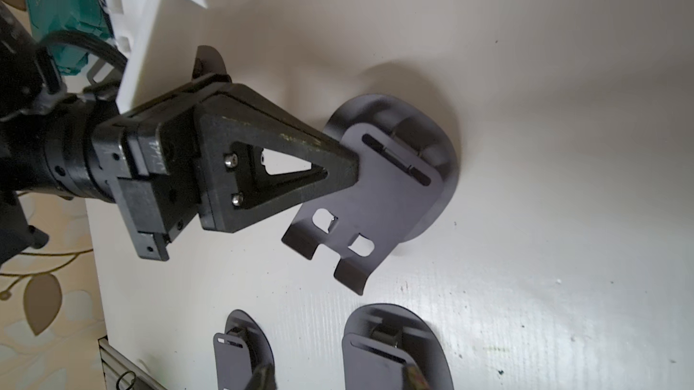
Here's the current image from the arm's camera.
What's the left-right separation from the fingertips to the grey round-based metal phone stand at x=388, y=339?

33 mm to the right.

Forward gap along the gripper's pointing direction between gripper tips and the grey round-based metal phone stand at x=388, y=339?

About 89 mm.

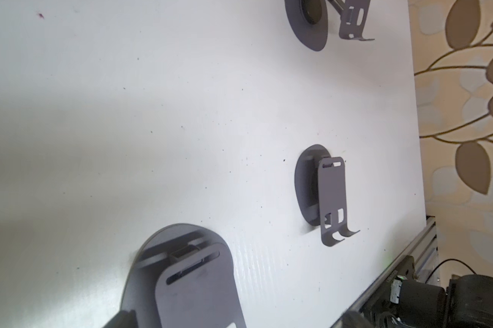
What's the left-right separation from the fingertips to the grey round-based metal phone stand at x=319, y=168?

82 mm to the right.

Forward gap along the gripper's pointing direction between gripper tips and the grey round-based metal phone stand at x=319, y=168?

About 173 mm.

